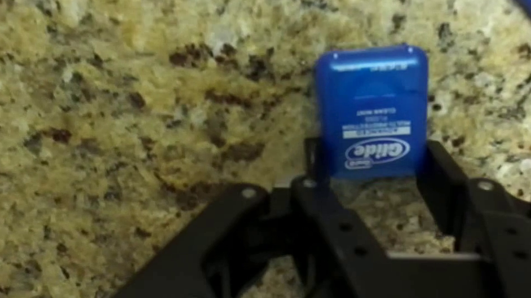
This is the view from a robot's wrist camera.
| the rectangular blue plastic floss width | 4.0 centimeters |
